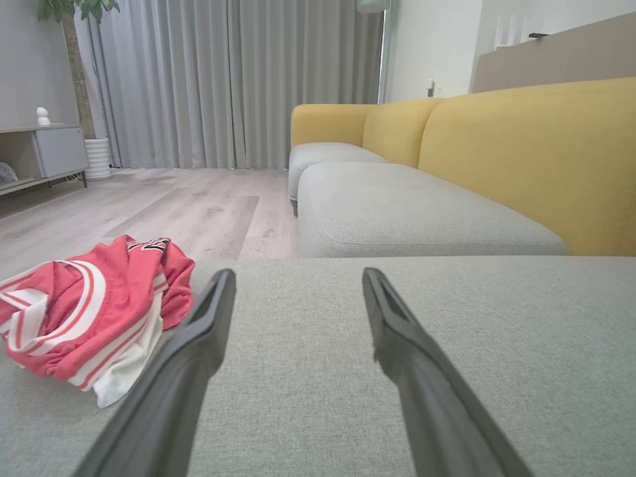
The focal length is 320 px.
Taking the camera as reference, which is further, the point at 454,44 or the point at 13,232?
the point at 454,44

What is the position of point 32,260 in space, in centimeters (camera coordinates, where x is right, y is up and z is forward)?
(-121.2, -8.9, 127.1)

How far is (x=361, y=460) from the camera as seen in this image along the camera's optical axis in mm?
191

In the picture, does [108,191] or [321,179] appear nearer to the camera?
[321,179]

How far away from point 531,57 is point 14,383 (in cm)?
181.4

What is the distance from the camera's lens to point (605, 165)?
27.52 inches

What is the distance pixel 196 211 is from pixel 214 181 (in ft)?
3.295

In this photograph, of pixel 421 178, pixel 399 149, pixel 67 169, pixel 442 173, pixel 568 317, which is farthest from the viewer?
pixel 67 169

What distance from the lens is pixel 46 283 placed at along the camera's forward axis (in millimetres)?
275

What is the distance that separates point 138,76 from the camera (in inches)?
128.33

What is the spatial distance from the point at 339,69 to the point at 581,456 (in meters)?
3.778

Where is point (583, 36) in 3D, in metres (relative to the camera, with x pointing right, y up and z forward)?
(0.898, 0.685, 1.126)

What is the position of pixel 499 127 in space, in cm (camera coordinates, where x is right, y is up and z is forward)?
(57.2, 35.1, 106.6)

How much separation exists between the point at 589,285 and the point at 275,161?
3496 mm

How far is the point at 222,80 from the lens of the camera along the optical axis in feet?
11.030

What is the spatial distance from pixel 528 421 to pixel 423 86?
256.9 centimetres

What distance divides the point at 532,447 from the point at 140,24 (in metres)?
4.151

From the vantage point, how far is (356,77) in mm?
3505

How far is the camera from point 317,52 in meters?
3.382

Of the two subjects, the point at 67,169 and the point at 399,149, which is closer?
the point at 399,149

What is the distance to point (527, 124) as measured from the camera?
94.0 cm

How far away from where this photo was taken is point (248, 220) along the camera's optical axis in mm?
1852

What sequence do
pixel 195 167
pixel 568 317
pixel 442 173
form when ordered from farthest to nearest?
pixel 195 167, pixel 442 173, pixel 568 317
